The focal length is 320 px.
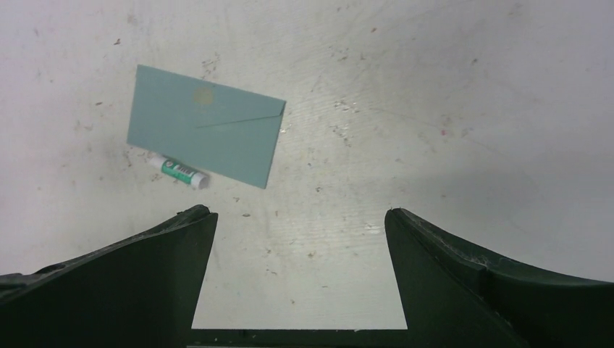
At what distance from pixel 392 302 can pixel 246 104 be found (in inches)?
11.46

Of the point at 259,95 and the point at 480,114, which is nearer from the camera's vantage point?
the point at 480,114

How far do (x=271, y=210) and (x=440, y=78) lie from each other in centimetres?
24.2

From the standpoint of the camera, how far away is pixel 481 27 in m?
0.304

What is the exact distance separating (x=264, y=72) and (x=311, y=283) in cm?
26.3

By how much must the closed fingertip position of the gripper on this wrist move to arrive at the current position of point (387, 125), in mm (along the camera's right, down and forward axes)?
(93, -70, 192)

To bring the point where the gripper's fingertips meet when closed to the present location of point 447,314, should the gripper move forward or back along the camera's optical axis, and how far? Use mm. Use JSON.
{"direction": "back", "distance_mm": 65}

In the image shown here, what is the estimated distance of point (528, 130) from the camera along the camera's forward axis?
303 millimetres

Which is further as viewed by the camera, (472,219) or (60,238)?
(60,238)

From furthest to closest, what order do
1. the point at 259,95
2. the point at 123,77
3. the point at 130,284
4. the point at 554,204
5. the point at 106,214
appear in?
the point at 106,214
the point at 123,77
the point at 259,95
the point at 554,204
the point at 130,284

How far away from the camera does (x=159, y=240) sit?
0.096m

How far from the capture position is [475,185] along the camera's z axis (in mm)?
323

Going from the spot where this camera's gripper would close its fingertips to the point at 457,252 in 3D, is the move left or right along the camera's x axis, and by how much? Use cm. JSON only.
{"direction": "right", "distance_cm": 4.6}

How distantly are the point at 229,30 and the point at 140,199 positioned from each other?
0.267 m

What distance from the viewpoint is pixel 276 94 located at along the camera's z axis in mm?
373

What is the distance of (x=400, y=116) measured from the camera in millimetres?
336

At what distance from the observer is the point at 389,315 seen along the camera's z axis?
36.5 cm

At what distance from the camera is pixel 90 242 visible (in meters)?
0.493

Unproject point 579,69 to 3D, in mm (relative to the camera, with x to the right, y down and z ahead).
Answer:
(253, -96, 286)

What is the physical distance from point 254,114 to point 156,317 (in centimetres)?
31.3

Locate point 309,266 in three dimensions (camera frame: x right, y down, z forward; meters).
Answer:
(0.006, 0.114, 0.387)

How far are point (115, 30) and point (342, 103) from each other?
0.336 meters

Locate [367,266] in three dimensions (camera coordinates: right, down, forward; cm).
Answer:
(7.3, 10.8, 36.6)

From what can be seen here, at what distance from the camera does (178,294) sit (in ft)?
0.348

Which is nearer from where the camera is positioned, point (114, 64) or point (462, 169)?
point (462, 169)

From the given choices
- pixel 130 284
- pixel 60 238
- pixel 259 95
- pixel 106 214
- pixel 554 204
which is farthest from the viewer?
pixel 60 238

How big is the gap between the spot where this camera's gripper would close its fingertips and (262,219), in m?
0.257
